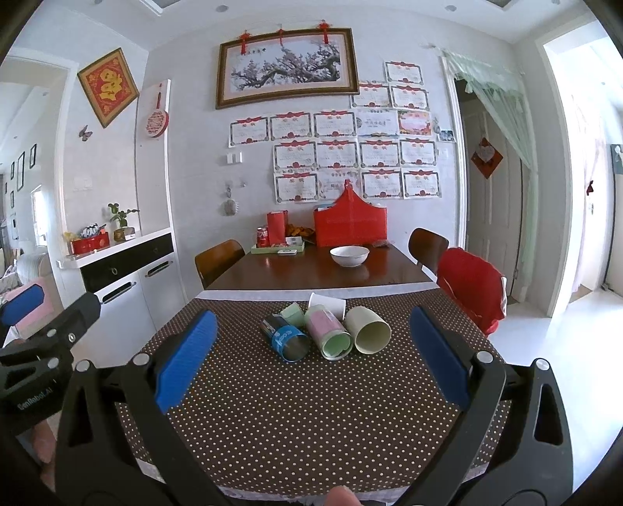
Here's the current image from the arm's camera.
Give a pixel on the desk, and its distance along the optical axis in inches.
(319, 273), 37 inches
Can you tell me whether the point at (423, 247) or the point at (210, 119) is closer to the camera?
The point at (423, 247)
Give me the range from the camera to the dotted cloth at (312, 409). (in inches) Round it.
13 inches
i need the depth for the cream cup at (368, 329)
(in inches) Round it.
19 inches
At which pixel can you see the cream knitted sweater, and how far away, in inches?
Not found
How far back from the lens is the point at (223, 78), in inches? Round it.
53 inches
